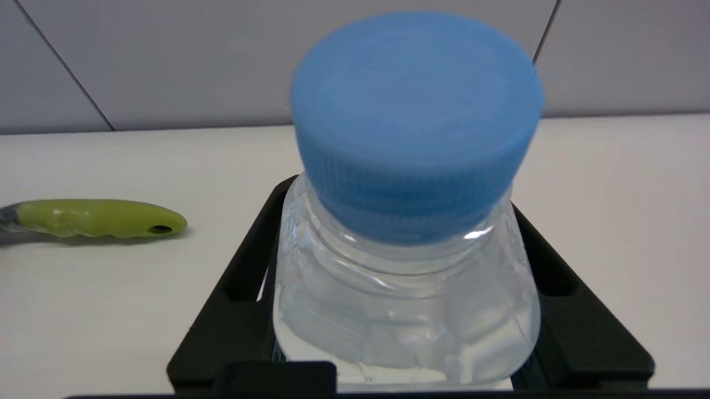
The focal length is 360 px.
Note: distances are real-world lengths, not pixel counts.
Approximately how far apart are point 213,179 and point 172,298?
4.36 inches

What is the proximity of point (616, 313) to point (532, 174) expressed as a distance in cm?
12.9

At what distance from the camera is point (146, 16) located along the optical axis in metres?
0.276

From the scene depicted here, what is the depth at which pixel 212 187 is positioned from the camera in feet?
1.015

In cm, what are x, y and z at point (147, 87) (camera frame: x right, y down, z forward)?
(-19.5, -10.7, 32.4)

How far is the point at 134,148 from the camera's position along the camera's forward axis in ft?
1.116

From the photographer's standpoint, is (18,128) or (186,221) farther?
(18,128)

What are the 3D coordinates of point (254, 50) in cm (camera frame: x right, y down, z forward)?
(-9.0, -13.1, 30.1)

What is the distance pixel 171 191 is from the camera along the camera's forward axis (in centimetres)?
30.7

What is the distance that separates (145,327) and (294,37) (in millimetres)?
244

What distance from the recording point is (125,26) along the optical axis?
0.922ft

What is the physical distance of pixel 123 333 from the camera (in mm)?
233

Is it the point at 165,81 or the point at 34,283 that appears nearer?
the point at 34,283

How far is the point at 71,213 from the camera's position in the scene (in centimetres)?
25.8

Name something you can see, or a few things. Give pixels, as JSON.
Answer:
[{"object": "soda water", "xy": [407, 221]}]

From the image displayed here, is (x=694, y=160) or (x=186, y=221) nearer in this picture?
(x=186, y=221)

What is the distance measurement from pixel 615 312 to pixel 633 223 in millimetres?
87

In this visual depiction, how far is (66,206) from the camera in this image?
0.260 m
